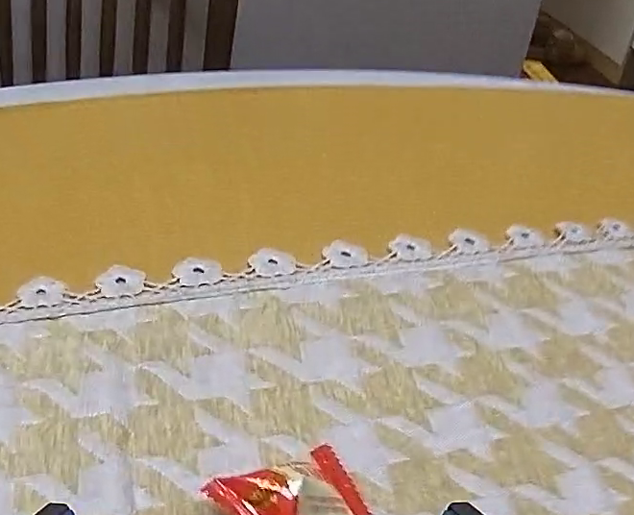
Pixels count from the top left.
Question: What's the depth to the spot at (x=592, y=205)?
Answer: 412 millimetres

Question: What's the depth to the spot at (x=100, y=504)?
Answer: 219 millimetres

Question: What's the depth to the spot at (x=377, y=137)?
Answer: 425 millimetres

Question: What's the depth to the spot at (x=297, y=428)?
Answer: 257 millimetres

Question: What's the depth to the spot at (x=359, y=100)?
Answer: 461 millimetres

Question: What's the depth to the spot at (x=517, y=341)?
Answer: 310 millimetres

